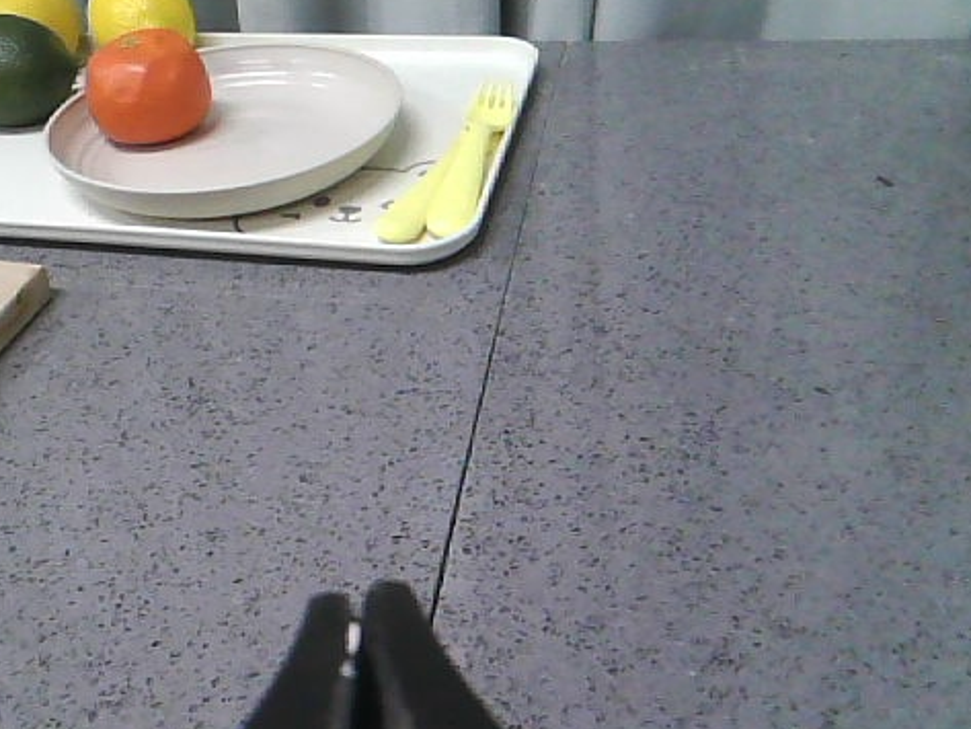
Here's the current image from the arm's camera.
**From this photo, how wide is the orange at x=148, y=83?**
Approx. 68 mm.

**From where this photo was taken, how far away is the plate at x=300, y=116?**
Approx. 612 mm.

